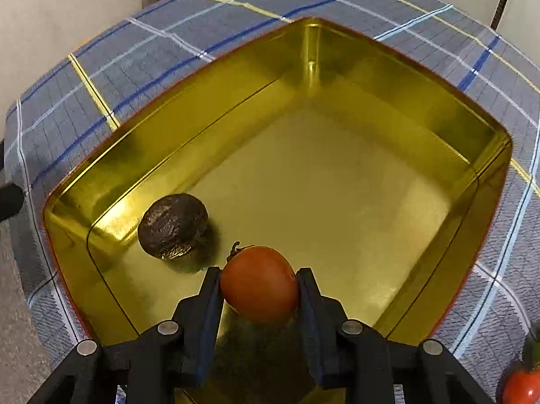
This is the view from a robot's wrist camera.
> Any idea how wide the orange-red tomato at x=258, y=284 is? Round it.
Best guess: 3 cm.
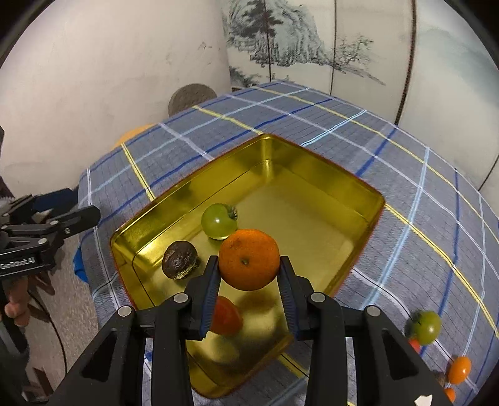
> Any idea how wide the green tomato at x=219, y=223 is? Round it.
Best guess: 4 cm.
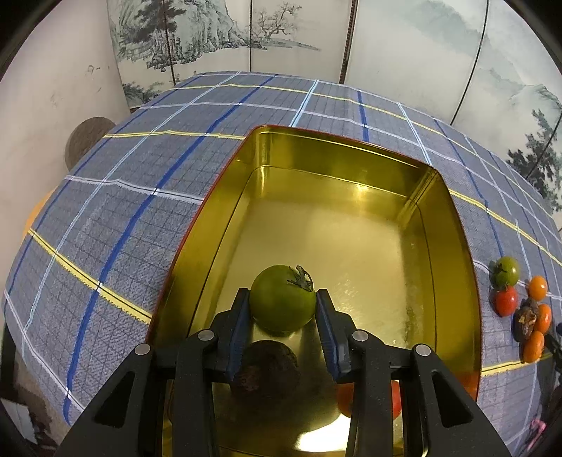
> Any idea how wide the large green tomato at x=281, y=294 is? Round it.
Best guess: 3 cm.
